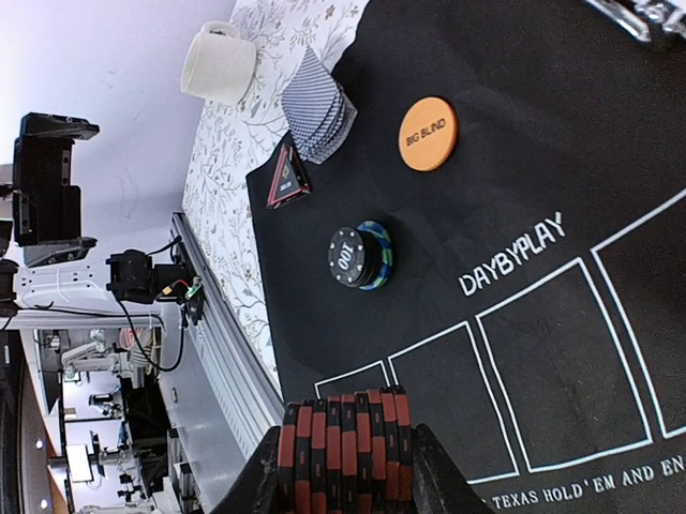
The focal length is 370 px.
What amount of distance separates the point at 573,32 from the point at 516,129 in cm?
6.5

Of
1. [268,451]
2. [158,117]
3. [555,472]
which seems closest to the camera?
[268,451]

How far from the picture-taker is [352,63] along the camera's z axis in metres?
0.28

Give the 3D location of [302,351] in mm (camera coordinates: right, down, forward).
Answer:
(-37, 84, 308)

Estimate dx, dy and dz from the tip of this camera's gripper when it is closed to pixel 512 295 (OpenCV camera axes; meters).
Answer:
(0.085, -0.032, 0.082)

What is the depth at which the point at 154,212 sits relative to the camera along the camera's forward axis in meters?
0.76

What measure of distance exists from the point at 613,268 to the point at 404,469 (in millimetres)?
130

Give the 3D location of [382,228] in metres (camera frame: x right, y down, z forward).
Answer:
(0.025, -0.018, 0.252)

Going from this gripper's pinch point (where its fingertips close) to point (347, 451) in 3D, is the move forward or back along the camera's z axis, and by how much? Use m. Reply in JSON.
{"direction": "back", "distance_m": 0.019}

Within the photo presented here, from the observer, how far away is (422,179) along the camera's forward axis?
0.22 m

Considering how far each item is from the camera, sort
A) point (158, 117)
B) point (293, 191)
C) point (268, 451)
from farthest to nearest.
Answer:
1. point (158, 117)
2. point (293, 191)
3. point (268, 451)

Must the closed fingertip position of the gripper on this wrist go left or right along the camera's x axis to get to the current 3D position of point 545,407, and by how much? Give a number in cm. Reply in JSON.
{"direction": "right", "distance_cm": 10.0}

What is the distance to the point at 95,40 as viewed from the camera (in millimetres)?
504

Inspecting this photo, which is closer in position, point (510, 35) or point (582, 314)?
point (582, 314)

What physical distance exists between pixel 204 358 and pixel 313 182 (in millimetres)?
409

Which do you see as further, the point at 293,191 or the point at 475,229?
the point at 293,191

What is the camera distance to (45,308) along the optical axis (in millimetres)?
670

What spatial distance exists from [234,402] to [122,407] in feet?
12.90

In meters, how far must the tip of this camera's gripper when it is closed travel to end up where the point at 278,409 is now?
0.31

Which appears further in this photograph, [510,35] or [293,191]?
[293,191]

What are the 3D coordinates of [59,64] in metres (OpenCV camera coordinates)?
(-0.548, -0.365, 0.484)

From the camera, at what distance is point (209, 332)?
549mm

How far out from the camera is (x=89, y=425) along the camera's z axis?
3.11m

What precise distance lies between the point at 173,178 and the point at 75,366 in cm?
104.1

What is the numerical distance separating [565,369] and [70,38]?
0.85 metres

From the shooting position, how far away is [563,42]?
14.5cm

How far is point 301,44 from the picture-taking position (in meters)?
0.35
